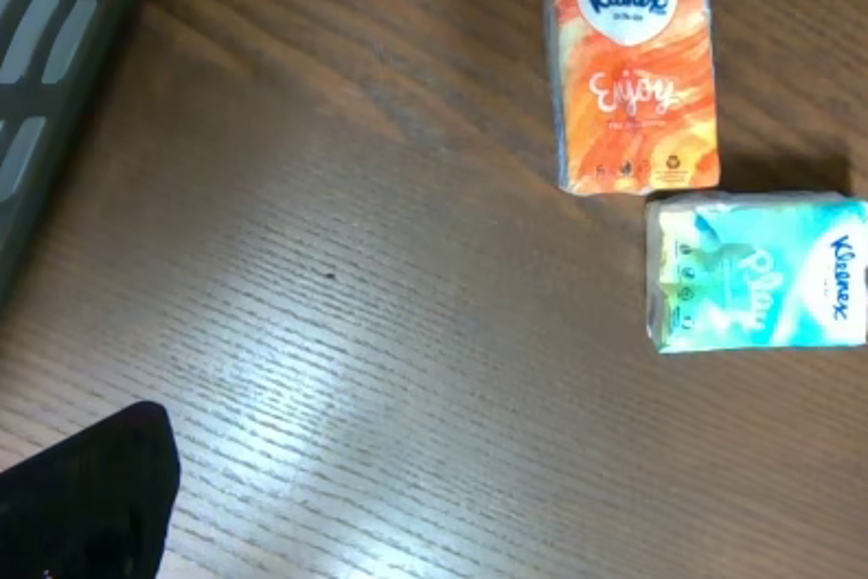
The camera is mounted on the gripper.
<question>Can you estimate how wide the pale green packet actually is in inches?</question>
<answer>2.0 in</answer>
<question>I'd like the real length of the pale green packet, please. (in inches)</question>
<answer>2.9 in</answer>
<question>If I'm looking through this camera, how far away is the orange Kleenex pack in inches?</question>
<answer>9.0 in</answer>
